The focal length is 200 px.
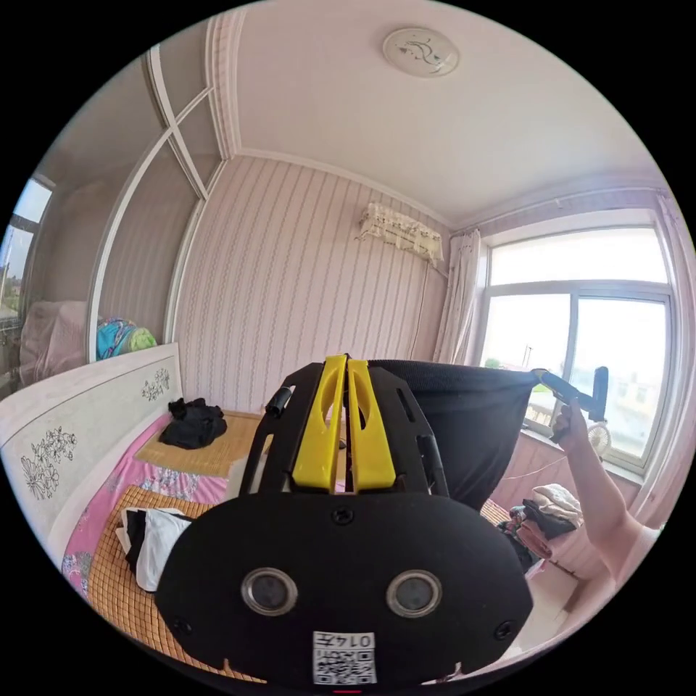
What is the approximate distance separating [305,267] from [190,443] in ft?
4.66

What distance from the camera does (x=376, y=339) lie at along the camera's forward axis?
178.9cm

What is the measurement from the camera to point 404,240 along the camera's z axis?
5.460 feet

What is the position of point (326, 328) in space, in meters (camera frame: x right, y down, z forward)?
(-0.198, -0.217, 1.623)

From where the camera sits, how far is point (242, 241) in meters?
1.29

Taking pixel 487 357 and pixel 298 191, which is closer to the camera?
pixel 298 191

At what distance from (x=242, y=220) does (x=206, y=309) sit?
0.75 meters

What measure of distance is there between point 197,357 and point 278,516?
172.3 cm

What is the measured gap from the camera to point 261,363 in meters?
1.48

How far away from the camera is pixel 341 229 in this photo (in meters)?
1.53

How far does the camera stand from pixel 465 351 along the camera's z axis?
1.83 metres

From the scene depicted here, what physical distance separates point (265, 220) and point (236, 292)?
61.8 cm

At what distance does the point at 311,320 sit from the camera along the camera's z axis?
5.160 feet

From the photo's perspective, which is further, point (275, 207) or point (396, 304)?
point (396, 304)

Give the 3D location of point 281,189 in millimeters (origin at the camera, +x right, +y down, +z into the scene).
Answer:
(-577, -1376, 1299)

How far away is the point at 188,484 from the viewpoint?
1.846 ft

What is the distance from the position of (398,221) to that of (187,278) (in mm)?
1832

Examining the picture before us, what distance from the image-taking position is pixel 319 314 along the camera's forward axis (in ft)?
5.21

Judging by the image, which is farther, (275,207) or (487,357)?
(487,357)

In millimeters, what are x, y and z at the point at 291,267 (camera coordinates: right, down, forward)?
(-466, -680, 1457)

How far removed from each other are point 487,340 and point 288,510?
2.26m
